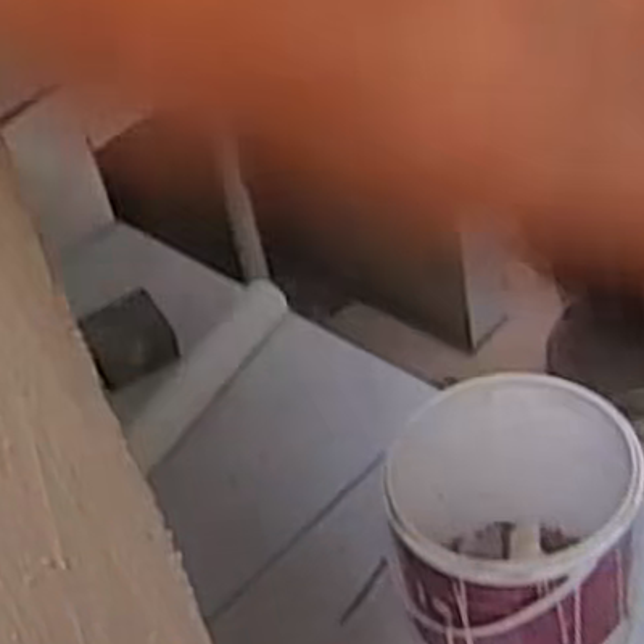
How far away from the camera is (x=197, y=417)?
1144 millimetres

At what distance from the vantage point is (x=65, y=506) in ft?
0.822

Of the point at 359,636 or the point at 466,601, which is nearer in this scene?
the point at 466,601

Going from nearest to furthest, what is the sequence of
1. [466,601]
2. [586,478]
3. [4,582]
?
[4,582] → [466,601] → [586,478]

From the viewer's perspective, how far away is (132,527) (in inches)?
10.56

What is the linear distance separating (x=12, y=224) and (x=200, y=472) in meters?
0.929

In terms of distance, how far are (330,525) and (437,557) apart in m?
0.285

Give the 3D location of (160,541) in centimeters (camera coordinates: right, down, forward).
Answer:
(-3.7, 5.0, 27.6)

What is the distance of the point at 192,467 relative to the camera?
113.0cm

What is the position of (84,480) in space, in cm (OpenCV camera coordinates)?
(-4.9, 3.3, 25.1)

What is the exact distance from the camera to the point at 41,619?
0.857ft

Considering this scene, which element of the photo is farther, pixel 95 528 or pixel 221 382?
pixel 221 382

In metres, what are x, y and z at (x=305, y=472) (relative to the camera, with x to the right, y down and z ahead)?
(-0.015, 0.137, 1.093)

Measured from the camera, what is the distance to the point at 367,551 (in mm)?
1048

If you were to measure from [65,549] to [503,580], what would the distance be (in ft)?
1.881

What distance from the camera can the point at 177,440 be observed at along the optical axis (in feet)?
3.750

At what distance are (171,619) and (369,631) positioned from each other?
0.729 m

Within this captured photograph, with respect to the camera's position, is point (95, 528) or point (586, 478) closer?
point (95, 528)

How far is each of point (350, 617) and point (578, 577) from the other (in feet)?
0.853

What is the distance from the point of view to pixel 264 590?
0.999 metres

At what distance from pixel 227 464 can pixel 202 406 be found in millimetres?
64

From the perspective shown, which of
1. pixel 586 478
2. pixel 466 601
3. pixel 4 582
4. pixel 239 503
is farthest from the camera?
pixel 239 503

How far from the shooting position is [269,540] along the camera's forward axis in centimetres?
108.3
